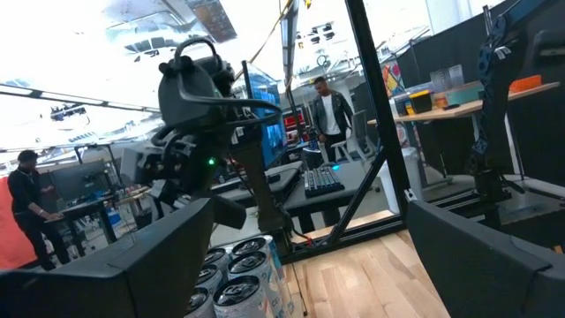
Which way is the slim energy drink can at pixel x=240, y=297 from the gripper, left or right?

That's left.

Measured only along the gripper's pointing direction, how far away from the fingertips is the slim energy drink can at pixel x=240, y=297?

140 millimetres forward.

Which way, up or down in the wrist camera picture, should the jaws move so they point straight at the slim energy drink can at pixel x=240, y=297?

Should be down.

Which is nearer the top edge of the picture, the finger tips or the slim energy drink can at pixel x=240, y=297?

The finger tips are closer to the top edge than the slim energy drink can at pixel x=240, y=297.

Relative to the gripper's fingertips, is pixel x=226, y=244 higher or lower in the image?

Pixel x=226, y=244 is lower in the image.

